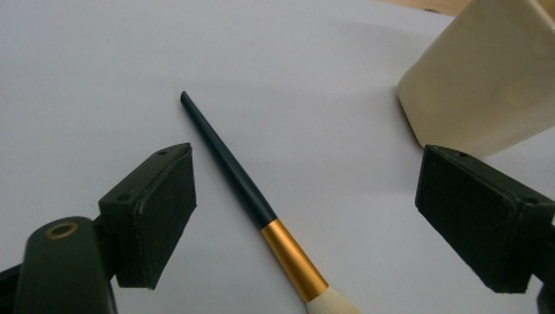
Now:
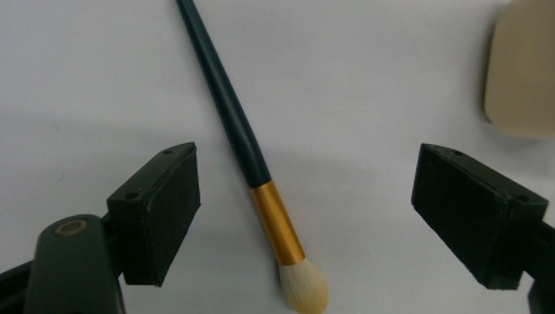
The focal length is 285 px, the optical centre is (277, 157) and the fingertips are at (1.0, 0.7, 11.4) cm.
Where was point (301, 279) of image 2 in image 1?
[332, 308]
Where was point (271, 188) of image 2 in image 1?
[280, 225]
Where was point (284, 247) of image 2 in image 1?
[307, 281]
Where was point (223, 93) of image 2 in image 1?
[221, 154]
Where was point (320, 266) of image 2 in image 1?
[345, 294]
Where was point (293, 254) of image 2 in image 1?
[317, 285]
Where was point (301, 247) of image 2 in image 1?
[323, 277]
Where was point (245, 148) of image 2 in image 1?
[247, 194]
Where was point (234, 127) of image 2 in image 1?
[235, 177]
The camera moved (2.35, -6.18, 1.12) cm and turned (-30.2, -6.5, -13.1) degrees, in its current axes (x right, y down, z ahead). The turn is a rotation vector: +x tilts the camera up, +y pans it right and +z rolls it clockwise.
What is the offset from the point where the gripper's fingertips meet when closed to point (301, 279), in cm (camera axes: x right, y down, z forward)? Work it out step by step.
In image 1: (332, 308)
Lens distortion: small
Corrected for the turn = (332, 308) rotated by (30.2, 6.5, 13.1) degrees = (342, 159)
Disparity in y = 159 − 279 = -120 px
Pixels from centre = 159 − 157 = 2 px
Depth = (focal length × move down − pixels from centre × move ahead) ÷ disparity = (285 × (-6.18) − 2 × 1.12) ÷ (-120) = (-1761.3 − 2.24) ÷ (-120) = -1763.54 ÷ (-120) = 14.7 cm
Right of the camera = (x − centre x) × depth ÷ focal length = (301 − 277) × 14.7 ÷ 285 = 1.2 cm
Down from the camera = (y − centre y) × depth ÷ focal length = (279 − 157) × 14.7 ÷ 285 = 6.3 cm
Offset = (right, down, depth) − fingertips = (1.2, 6.3, 14.7) − (1.0, 0.7, 11.4) = (0.2, 5.6, 3.3) cm
Would the fingertips close on that exact spot? no
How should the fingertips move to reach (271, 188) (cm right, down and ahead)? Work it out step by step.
In image 1: (280, 225)
Lens distortion: small
Corrected for the turn = (280, 225) rotated by (30.2, 6.5, 13.1) degrees = (315, 75)
Disparity in y = 75 − 188 = -113 px
Pixels from centre = 75 − 157 = -82 px
Depth = (focal length × move down − pixels from centre × move ahead) ÷ disparity = (285 × (-6.18) − (-82) × 1.12) ÷ (-113) = (-1761.3 − (-91.84)) ÷ (-113) = -1669.46 ÷ (-113) = 14.8 cm
Right of the camera = (x − centre x) × depth ÷ focal length = (271 − 277) × 14.8 ÷ 285 = -0.3 cm
Down from the camera = (y − centre y) × depth ÷ focal length = (188 − 157) × 14.8 ÷ 285 = 1.6 cm
Offset = (right, down, depth) − fingertips = (-0.3, 1.6, 14.8) − (1.0, 0.7, 11.4) = (-1.3, 0.9, 3.4) cm
Would the fingertips close on that exact spot? no
